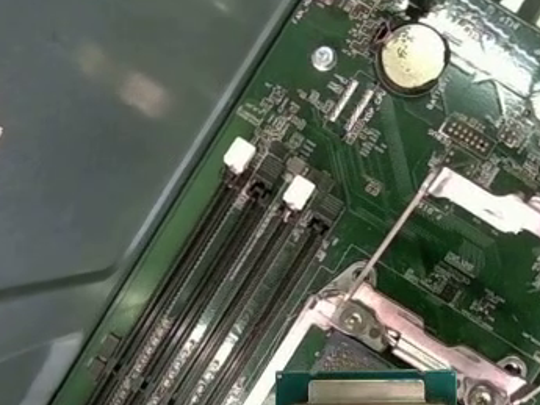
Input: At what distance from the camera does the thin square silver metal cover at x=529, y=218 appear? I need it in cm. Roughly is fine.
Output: Around 14 cm
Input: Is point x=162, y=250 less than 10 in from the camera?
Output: Yes
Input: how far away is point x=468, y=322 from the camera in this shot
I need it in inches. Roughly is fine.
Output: Around 7 in
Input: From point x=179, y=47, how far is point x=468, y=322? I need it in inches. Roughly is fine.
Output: Around 5 in
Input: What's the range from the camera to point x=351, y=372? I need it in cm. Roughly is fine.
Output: Around 15 cm
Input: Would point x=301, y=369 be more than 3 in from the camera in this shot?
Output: Yes
